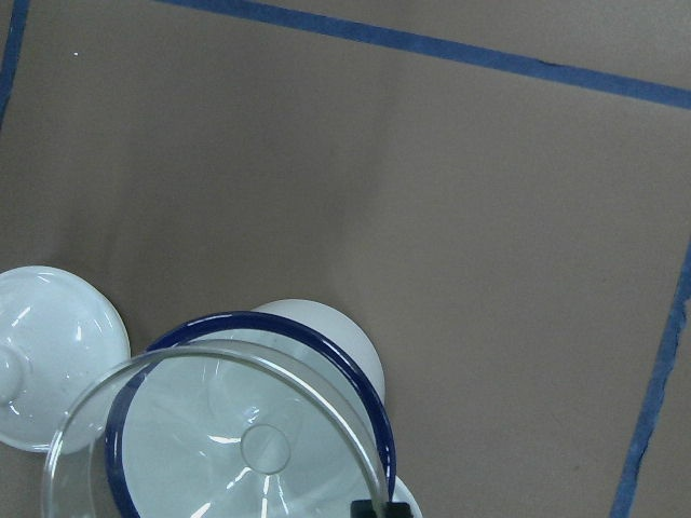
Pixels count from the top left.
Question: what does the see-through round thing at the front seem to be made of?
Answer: clear glass or plastic

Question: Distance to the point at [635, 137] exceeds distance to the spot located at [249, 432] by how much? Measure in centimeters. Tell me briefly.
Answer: About 6.0 centimetres.

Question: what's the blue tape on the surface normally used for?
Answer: masking or marking off areas

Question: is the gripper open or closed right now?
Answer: it looks closed, with its dark tips together at the rim of a round object.

